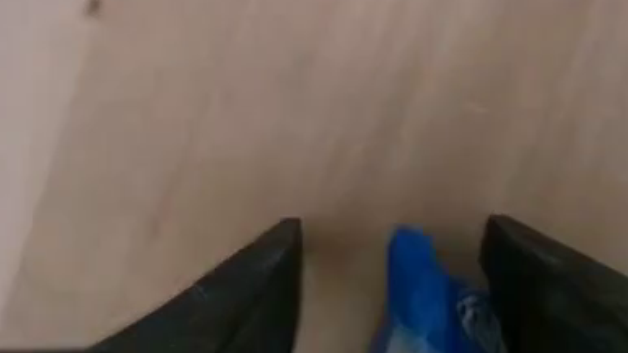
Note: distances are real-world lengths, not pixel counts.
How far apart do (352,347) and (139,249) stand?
49mm

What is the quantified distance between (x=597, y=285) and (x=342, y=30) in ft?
0.209

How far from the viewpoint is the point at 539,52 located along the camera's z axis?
98mm

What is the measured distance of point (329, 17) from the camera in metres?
0.102

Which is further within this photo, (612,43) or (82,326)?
(82,326)

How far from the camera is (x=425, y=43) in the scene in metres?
0.101

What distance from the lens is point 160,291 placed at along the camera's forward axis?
0.114 meters

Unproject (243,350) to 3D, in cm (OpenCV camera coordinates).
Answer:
(-0.9, 2.2, 6.8)

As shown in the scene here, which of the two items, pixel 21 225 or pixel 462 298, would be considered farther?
pixel 21 225

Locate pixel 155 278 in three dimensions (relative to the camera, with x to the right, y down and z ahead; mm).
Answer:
(-33, 21, 114)

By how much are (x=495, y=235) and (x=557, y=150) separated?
2.1cm

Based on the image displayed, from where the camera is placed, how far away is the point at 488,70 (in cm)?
10.0

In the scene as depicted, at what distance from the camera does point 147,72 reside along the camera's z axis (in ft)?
0.355

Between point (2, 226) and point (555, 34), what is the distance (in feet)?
0.395

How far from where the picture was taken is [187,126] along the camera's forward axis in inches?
4.27

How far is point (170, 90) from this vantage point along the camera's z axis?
108 mm

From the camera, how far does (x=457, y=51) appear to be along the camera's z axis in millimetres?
100

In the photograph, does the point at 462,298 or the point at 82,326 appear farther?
the point at 82,326

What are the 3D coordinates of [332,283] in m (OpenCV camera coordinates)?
(0.004, 0.022, 0.109)

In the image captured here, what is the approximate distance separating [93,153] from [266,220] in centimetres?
3.8
